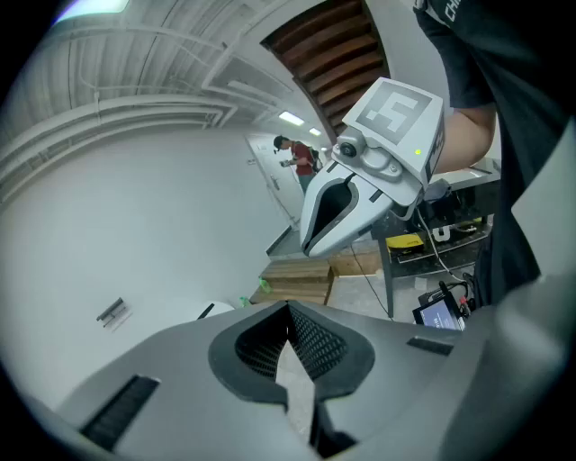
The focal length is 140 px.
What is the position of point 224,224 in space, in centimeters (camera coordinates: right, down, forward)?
(-83.8, -8.2, 163.0)

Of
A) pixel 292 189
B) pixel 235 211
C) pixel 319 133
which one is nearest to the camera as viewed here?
pixel 235 211

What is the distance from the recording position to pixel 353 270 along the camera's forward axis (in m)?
1.31

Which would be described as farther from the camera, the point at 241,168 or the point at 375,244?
the point at 241,168

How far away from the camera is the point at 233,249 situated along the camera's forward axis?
1653mm

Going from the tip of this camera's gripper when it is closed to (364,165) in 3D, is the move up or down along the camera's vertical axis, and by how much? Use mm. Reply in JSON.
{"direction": "up", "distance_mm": 114}

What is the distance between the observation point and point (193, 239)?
1283mm

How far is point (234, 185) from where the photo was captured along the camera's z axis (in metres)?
1.87

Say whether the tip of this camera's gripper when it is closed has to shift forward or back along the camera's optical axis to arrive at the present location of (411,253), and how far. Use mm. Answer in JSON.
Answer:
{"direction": "forward", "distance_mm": 695}

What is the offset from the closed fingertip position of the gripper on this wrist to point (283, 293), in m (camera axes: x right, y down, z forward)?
(-0.084, 0.650, 1.356)

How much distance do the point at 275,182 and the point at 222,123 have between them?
4.684 ft

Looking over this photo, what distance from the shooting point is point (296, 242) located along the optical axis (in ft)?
6.78

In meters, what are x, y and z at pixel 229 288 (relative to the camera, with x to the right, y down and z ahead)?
(-0.728, 0.692, 1.490)

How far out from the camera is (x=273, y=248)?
2.22m

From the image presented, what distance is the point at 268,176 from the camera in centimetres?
250.8

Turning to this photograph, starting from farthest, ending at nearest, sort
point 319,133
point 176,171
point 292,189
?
point 319,133 → point 292,189 → point 176,171

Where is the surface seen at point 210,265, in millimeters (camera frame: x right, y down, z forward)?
(-899, 381, 1374)

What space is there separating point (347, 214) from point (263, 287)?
1.65 metres

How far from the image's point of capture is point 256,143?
95.74 inches

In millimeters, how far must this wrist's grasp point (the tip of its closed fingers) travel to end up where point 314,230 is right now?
65

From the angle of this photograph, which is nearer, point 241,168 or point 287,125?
point 241,168

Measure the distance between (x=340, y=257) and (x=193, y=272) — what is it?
1.53m

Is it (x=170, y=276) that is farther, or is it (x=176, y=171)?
(x=176, y=171)

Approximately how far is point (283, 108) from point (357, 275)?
3362 mm

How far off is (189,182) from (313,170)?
1.62 metres

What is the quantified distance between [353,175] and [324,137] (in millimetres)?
5437

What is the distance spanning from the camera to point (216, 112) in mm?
1429
